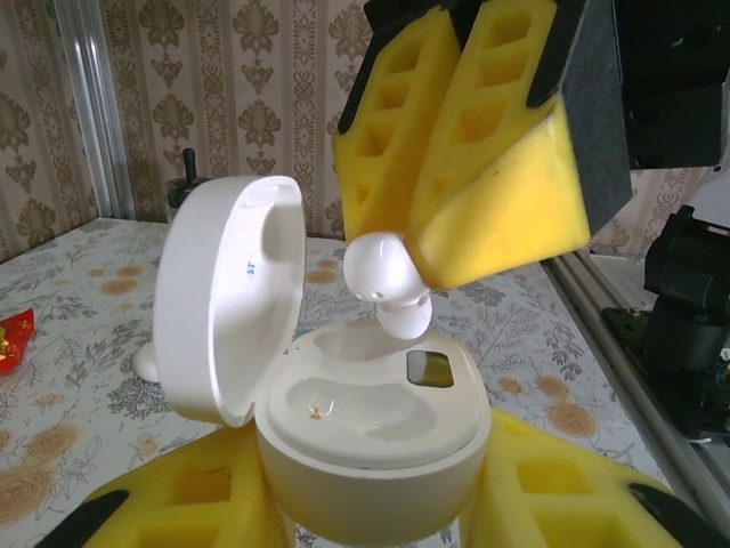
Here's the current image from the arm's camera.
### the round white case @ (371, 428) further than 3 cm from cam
yes

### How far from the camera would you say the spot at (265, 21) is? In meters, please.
Maybe 0.626 m.

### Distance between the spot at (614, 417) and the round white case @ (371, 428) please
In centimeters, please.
Around 37.7 cm, point to point.

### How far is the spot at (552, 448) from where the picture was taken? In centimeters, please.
7.0 cm, roughly.

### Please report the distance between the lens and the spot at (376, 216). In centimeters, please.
That's 9.4 cm.

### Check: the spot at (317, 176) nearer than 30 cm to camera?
no

